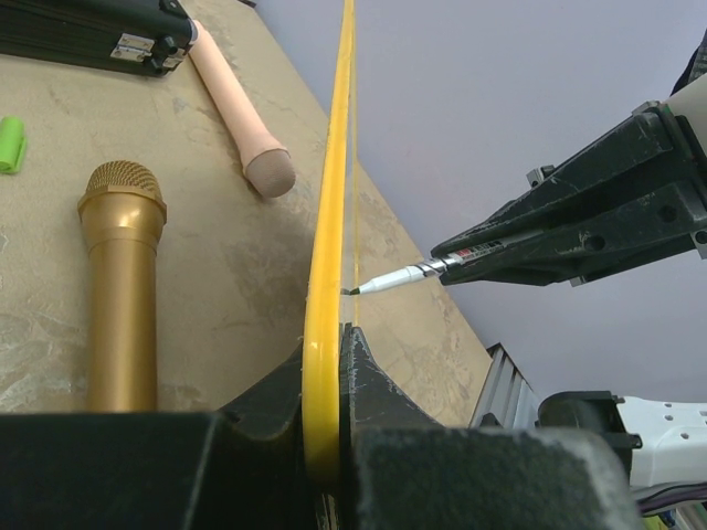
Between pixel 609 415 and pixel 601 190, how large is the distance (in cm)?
24.9

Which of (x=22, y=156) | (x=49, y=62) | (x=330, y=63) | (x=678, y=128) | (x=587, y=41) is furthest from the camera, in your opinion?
(x=330, y=63)

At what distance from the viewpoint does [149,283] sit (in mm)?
252

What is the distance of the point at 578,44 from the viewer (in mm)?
576

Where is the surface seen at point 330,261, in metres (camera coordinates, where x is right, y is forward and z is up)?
(-0.007, 0.097, 0.002)

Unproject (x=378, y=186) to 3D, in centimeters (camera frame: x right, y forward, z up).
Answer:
(3.0, 73.5, 14.1)

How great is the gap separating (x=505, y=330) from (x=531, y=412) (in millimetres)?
132

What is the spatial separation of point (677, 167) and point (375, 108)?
56.9 cm

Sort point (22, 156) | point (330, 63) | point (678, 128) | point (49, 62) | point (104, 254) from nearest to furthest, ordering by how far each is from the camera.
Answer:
point (678, 128), point (104, 254), point (22, 156), point (49, 62), point (330, 63)

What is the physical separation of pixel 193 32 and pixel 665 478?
0.556m

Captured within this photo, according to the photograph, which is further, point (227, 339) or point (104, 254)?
point (227, 339)

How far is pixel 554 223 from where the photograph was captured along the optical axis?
0.235 m

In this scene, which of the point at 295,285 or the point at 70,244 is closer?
the point at 70,244

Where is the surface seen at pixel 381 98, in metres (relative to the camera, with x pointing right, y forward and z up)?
(0.034, 0.700, 0.277)

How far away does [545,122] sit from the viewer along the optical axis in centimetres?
61.3

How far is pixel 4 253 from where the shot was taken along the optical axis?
0.747 ft

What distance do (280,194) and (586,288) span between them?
1.578 ft

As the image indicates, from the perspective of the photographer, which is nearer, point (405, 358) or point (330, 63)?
point (405, 358)

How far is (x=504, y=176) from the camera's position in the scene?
2.139ft

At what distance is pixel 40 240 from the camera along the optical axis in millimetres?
245

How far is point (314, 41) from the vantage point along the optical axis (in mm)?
725

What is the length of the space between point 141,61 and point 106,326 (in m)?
0.265

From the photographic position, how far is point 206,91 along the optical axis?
0.463 metres
